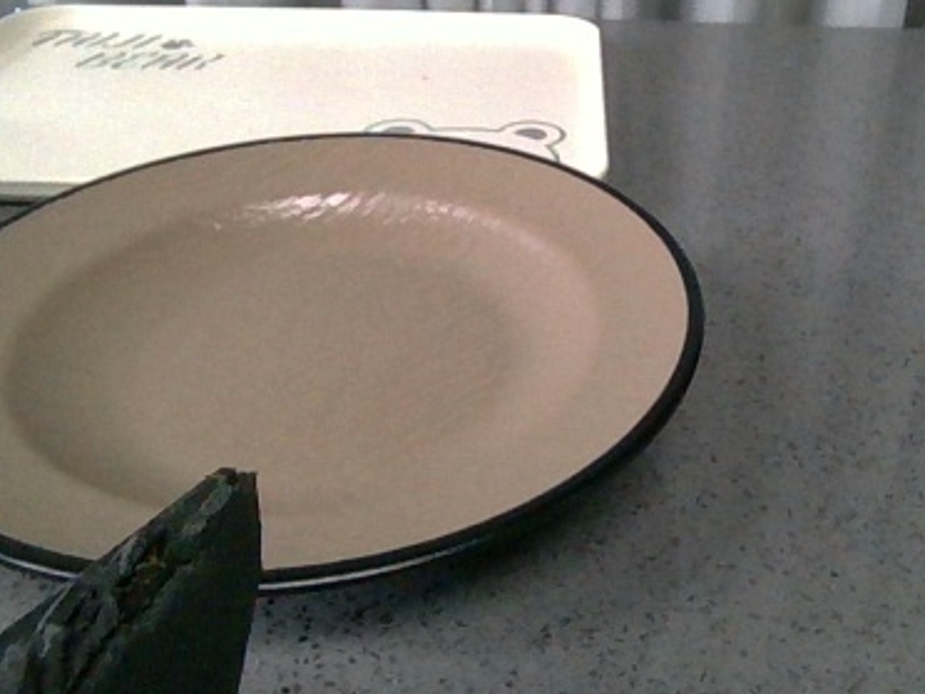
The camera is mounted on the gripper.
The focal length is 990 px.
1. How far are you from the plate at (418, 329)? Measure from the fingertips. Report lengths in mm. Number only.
234
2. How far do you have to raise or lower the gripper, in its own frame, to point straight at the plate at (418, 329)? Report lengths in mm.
down by 109
